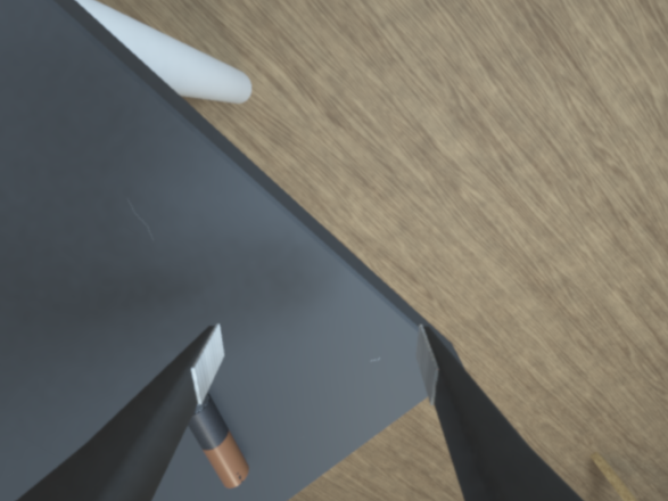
In this image, which is closer: the battery at (219,443) or the point at (147,189)?

point at (147,189)

Please tell me the depth of the point at (450,277) as seen from the camera. Use centimeters. Roughly is fine.

121

What's the depth of the point at (203,210) in this frame, in centimeters? Roughly is fine.

17

Work out whether the point at (338,76) or the point at (234,292) is the more distant one.

point at (338,76)

distance from the point at (338,76) to the battery at (219,443), in centimeters? Roughly is fine.

99

From the camera's point of view, which is nearer: the point at (502,405) or the point at (163,302)?

point at (163,302)

How far is the point at (147,189) located from the point at (502,405), in centimeters? Roughly is fine.

165

how far is it the point at (203,210) to the point at (450,277)
Use centimeters. Roughly is fine.

115

